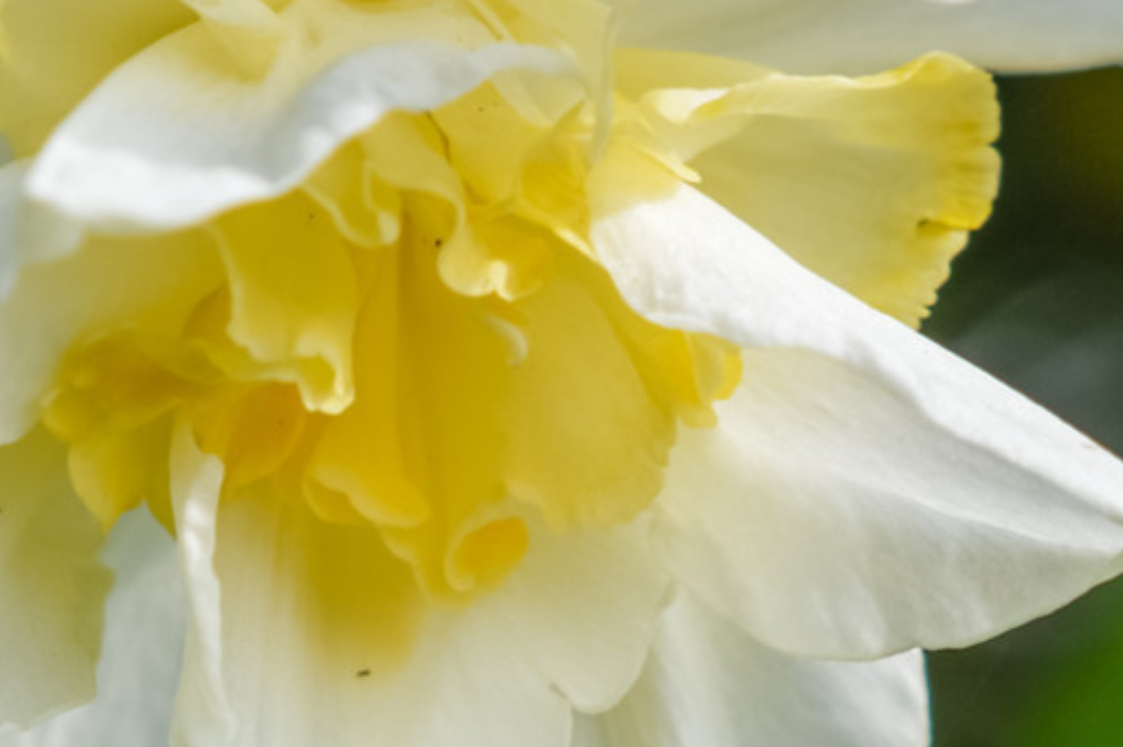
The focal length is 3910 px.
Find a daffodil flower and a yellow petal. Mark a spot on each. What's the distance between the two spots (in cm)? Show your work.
Daffodil flower: pixel (321, 135), depth ≈ 14.8 cm
Yellow petal: pixel (836, 161), depth ≈ 16.7 cm
Gap in the image plane ≈ 2.2 cm
Depth gap = 16.7 - 14.8 = 1.9 cm
Straight-line distance = √(gap in the image plane² + depth gap²) = √(2.2² + 1.9²) = 2.9 cm
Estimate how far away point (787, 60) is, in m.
0.17
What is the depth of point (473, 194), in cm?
15.9
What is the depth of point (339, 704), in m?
0.16
